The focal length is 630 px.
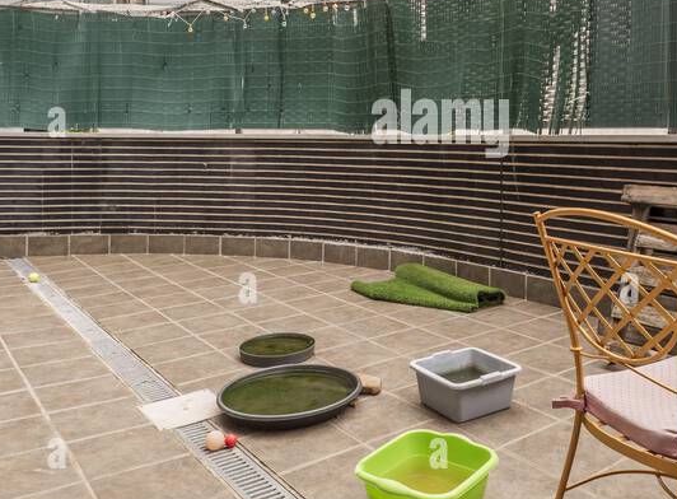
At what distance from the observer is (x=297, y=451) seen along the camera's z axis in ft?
10.5

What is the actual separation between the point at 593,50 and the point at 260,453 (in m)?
4.02

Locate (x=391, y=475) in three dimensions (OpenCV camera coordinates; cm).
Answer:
(25, 92, 274)

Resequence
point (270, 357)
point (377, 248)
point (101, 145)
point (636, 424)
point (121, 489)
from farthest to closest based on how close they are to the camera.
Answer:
point (101, 145), point (377, 248), point (270, 357), point (121, 489), point (636, 424)

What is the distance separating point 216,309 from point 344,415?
246 centimetres

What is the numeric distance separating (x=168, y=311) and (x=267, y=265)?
2.08m

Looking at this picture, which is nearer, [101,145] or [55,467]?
[55,467]

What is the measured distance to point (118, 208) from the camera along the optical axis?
8.82 metres

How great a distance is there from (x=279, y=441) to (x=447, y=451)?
3.00 feet

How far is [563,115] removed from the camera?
5273 millimetres

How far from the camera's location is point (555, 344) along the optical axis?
14.5 feet

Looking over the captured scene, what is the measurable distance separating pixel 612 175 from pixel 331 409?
2969 millimetres

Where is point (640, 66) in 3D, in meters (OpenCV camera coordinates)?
(2.41, -1.45, 4.56)

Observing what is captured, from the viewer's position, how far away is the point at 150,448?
130 inches

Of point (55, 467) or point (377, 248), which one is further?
point (377, 248)

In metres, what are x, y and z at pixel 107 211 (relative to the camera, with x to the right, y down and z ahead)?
(-2.87, -0.56, 8.84)

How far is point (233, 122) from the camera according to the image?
27.7 feet

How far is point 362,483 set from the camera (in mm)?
2875

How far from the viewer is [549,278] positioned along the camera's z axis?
17.6ft

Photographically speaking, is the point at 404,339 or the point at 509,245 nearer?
the point at 404,339

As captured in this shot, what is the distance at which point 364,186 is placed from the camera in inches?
291

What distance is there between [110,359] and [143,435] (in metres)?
1.31

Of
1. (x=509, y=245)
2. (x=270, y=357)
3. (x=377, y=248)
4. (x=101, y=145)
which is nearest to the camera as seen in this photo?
(x=270, y=357)
